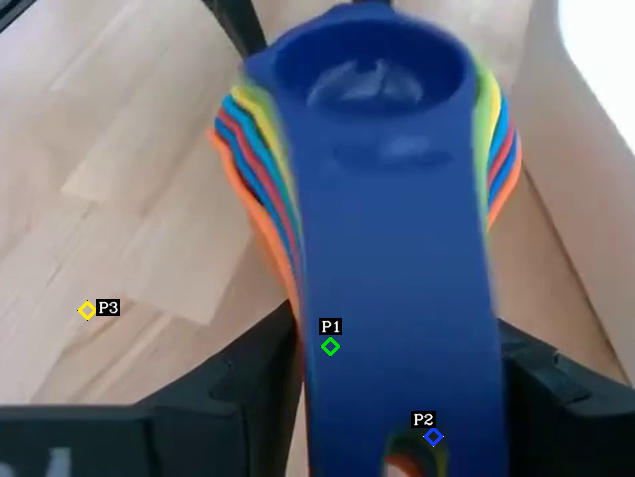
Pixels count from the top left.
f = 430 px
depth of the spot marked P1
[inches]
2.8
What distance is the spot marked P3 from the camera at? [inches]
6.4
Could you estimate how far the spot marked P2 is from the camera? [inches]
2.7
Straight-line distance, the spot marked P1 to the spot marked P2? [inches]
0.9
